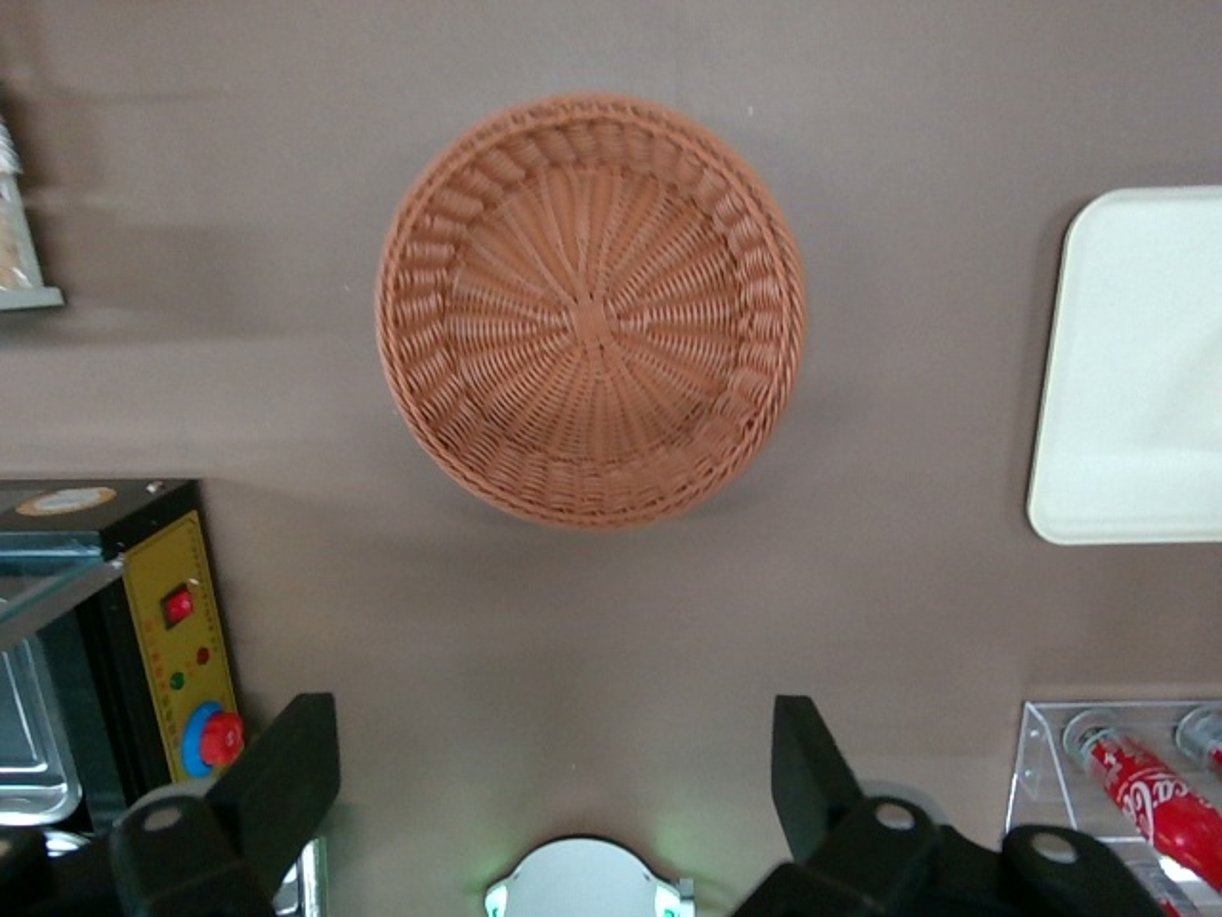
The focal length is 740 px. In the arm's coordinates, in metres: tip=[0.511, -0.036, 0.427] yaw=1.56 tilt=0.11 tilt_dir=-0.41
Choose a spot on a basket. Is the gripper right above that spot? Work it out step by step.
Basket: pixel (592, 295)
Spot straight below the gripper: (619, 393)
Offset right in the picture ≈ -0.019 m
Offset up in the picture ≈ 0.073 m
Picture right, in the arm's axes = (cos(yaw), sin(yaw)) = (cos(1.56), sin(1.56)) = (0.011, 1.000)
Picture up, in the arm's axes = (-sin(yaw), cos(yaw)) = (-1.000, 0.011)
Move = offset right × picture right + offset up × picture up = -0.019 × (0.011, 1.000) + 0.073 × (-1.000, 0.011) = (-0.073, -0.018) m
New position = tip + move = (0.511, -0.036) + (-0.073, -0.018) = (0.438, -0.054) m
Distance to move = √((-0.073)² + (-0.018)²) = 0.075 m
Lined up (within 0.02 m)? 0.075 ≥ 0.02, so no
